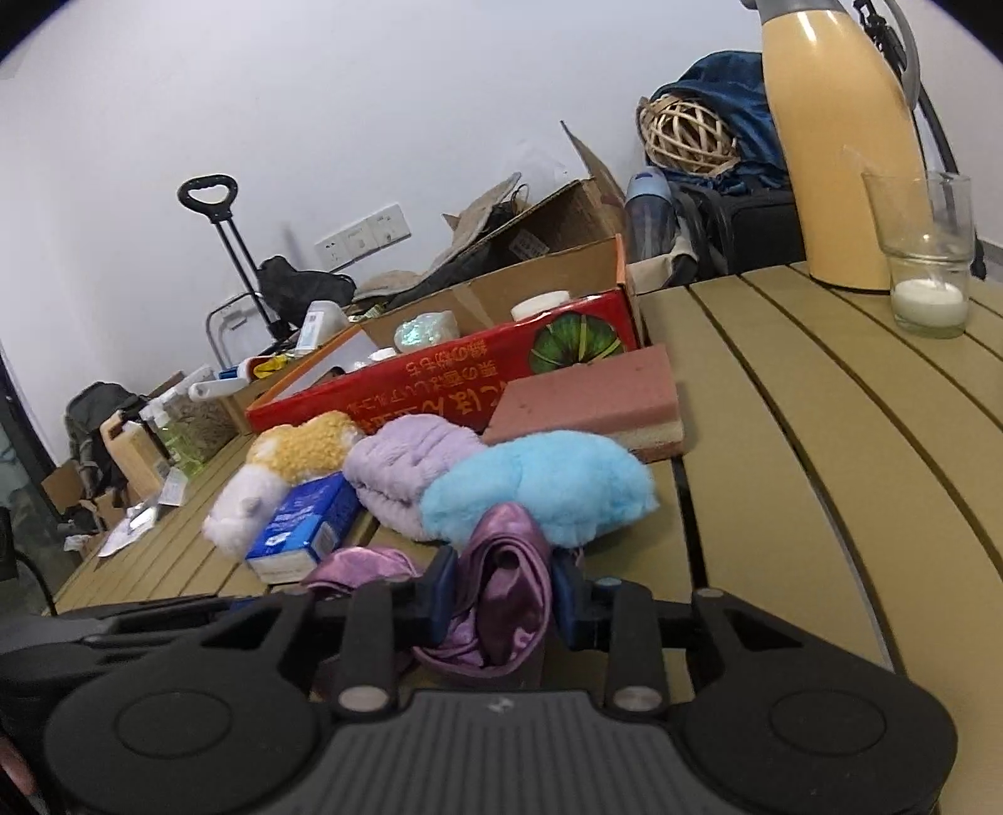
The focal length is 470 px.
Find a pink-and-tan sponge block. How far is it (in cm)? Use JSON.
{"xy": [621, 397], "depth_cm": 22.3}
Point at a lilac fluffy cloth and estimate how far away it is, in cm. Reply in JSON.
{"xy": [392, 468], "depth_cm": 23.5}
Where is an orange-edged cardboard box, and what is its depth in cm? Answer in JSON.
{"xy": [457, 380], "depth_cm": 30.1}
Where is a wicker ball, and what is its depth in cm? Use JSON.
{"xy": [684, 134], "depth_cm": 66.6}
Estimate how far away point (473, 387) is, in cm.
30.2
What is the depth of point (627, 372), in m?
0.242
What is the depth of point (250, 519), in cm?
26.5
